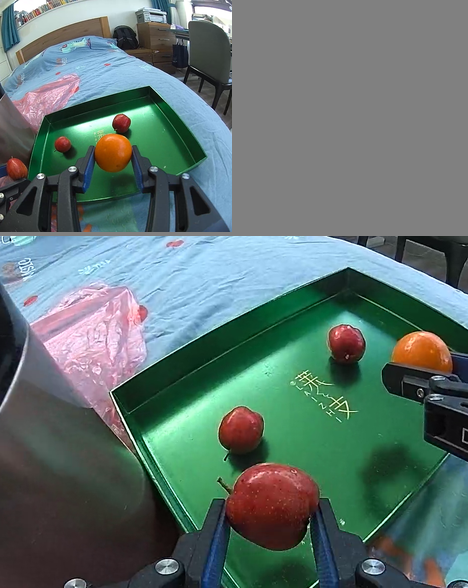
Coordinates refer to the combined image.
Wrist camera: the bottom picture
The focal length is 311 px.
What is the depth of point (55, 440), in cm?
9.8
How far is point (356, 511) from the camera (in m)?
0.19
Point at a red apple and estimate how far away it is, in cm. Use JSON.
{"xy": [272, 513], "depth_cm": 10.1}
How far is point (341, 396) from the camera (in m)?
0.25
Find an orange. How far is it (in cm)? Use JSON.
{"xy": [421, 352], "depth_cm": 15.7}
